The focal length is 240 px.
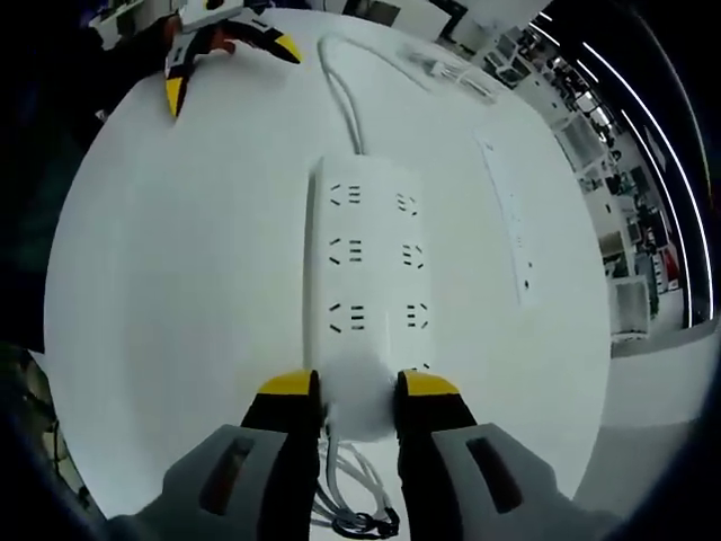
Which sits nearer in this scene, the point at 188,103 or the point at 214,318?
the point at 214,318

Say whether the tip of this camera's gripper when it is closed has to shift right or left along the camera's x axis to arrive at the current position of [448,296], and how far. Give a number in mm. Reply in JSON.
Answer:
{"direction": "right", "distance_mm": 74}

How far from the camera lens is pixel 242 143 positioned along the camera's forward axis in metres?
0.190

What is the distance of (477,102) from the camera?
35.6 centimetres

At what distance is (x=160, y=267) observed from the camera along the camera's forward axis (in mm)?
141

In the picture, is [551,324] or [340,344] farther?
[551,324]

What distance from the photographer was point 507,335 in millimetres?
225

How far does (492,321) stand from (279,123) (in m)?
0.311

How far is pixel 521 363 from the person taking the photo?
0.738ft

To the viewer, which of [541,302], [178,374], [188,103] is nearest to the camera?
[178,374]

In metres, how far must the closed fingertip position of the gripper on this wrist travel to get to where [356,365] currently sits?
0.019

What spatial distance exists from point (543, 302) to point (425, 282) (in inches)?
9.16

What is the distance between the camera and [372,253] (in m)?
0.162

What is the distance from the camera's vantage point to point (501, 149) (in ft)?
1.064

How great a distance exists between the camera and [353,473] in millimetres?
153

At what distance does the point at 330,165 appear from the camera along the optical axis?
0.178 metres

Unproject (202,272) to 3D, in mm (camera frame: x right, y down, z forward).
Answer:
(-120, 2, 155)

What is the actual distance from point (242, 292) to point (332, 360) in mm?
85

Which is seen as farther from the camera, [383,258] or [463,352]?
[463,352]

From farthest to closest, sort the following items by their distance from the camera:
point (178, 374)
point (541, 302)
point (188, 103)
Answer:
point (541, 302) → point (188, 103) → point (178, 374)

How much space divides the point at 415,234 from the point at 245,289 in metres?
0.138

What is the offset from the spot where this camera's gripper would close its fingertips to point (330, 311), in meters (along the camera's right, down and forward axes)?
(-0.029, -0.028, 0.022)

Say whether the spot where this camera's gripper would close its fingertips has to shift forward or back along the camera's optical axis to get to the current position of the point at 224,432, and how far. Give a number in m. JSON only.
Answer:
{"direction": "back", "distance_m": 0.074}

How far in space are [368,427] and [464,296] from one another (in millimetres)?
152

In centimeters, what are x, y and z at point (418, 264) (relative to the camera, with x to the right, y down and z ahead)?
(4.5, -0.4, 17.6)

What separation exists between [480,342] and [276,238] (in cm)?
21.6

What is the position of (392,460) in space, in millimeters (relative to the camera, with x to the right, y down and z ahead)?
(33, 183, 173)
